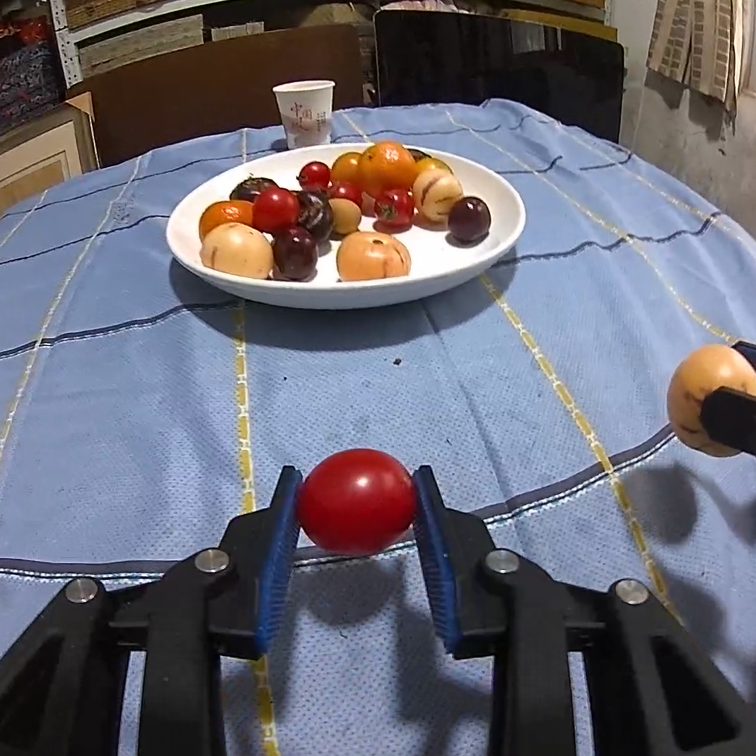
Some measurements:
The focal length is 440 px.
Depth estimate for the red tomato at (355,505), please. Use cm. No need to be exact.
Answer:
That's 10 centimeters.
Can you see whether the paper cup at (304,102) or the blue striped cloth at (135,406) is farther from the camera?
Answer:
That's the paper cup.
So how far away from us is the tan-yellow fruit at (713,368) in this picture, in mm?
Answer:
Close to 112 millimeters.
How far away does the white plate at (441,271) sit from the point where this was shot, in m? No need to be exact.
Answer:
0.21 meters from the camera.
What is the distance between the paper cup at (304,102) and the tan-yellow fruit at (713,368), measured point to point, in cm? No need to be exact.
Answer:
Around 48 centimeters, point to point.
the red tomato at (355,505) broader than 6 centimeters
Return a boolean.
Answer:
false
